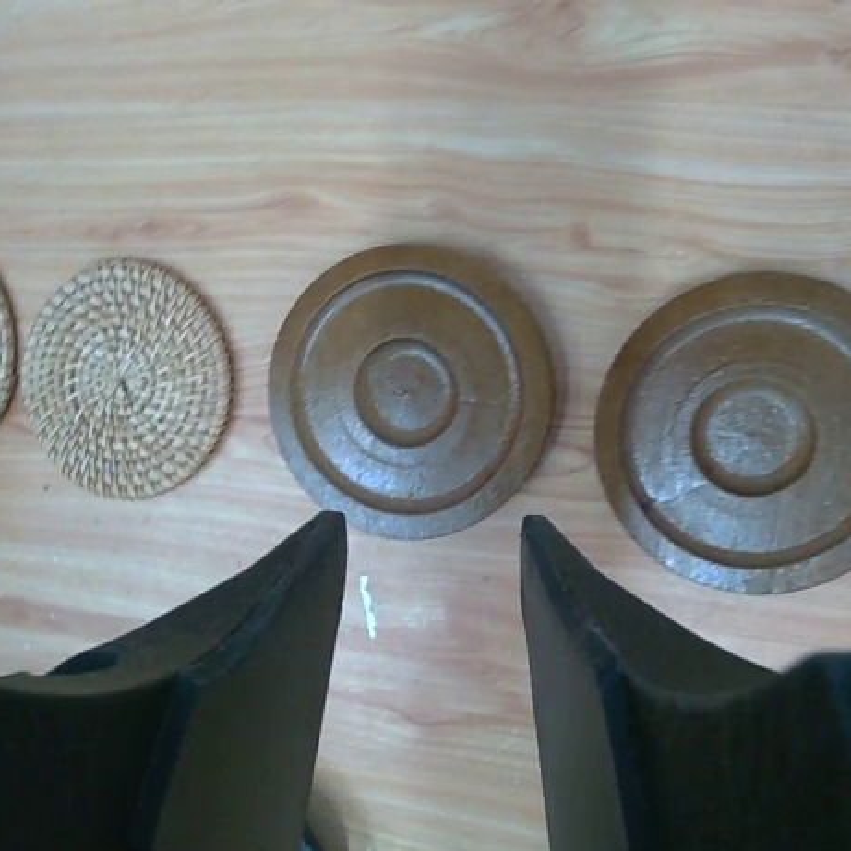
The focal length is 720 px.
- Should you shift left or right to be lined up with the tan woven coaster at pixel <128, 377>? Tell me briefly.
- Left for the tan woven coaster at pixel <128, 377>.
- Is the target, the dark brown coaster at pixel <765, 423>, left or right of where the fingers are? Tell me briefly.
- The answer is right.
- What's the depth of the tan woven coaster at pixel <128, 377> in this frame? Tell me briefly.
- Somewhere near 12 in.
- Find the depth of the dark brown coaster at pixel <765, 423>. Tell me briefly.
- Its depth is about 10 in.
